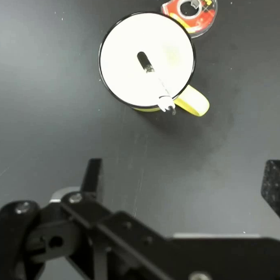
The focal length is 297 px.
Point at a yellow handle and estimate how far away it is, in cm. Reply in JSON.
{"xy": [194, 101], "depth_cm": 29.8}
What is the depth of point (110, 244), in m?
0.088
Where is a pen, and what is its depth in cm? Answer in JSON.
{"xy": [158, 84], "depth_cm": 28.8}
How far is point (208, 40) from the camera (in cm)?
37.1
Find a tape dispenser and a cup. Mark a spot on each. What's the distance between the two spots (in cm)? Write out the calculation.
Tape dispenser: at (203, 17), depth ≈ 35.3 cm
Cup: at (121, 61), depth ≈ 29.8 cm
Offset in the image plane ≈ 11.6 cm
Depth offset = 35.3 - 29.8 = 5.5 cm
Distance = sqrt(offset in the image plane^2 + depth offset^2) = sqrt(11.6^2 + 5.5^2) = 12.8 cm
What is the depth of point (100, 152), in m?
0.380
